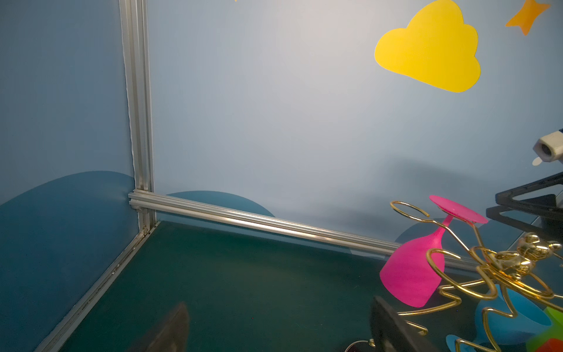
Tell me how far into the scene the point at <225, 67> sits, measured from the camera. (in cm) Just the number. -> 42.1
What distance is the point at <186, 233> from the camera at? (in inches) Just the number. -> 21.4
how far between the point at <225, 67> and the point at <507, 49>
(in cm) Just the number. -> 59.6
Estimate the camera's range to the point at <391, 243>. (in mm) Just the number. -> 624
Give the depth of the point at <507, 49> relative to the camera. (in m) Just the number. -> 0.420
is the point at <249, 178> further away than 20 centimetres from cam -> yes
